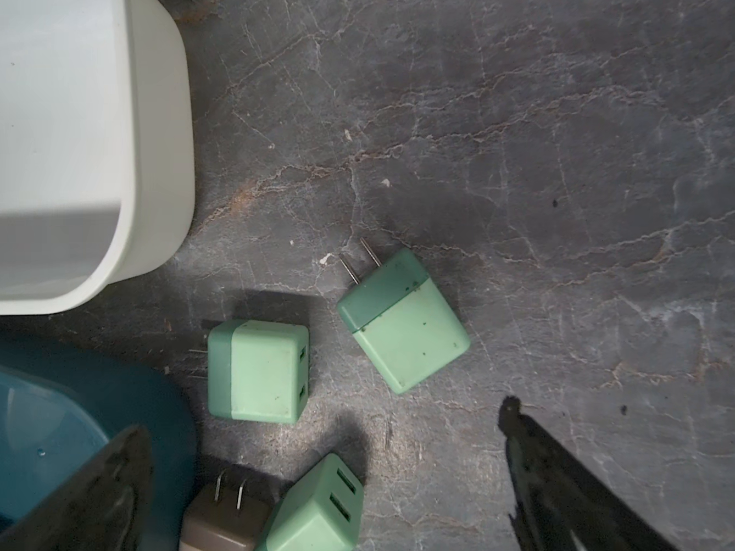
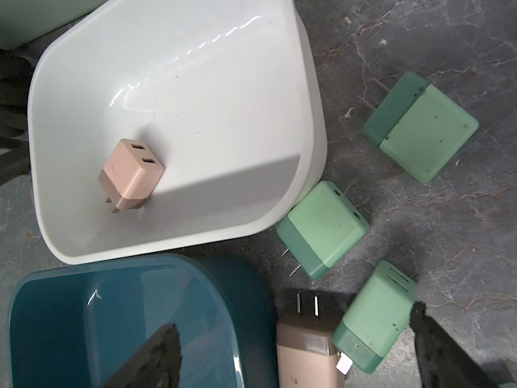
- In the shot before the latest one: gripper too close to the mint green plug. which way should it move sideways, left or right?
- Right.
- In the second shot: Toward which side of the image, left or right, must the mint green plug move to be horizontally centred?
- Left.
